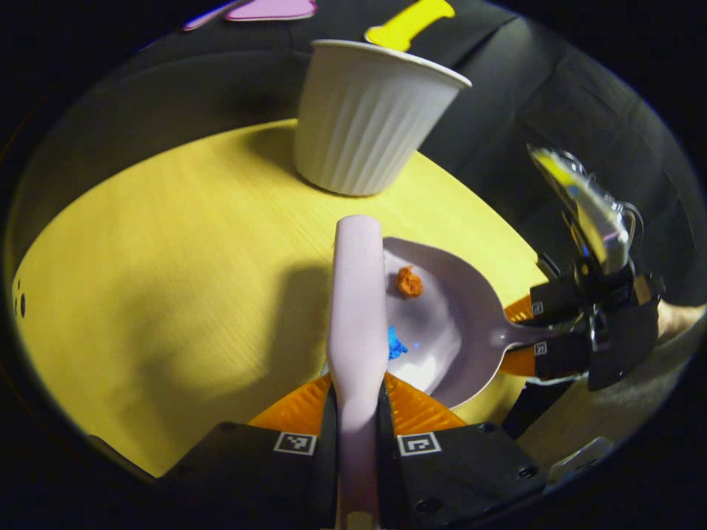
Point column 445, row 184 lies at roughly forty-two centimetres from the camera.
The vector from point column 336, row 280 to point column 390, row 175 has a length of twenty-three centimetres.
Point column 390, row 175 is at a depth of thirty centimetres.
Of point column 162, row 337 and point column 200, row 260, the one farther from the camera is point column 200, row 260.
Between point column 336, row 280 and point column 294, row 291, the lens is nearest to point column 336, row 280.
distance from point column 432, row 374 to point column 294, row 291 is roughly seventeen centimetres
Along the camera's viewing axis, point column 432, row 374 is twenty-one centimetres out.
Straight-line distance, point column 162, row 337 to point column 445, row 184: fifty-two centimetres.
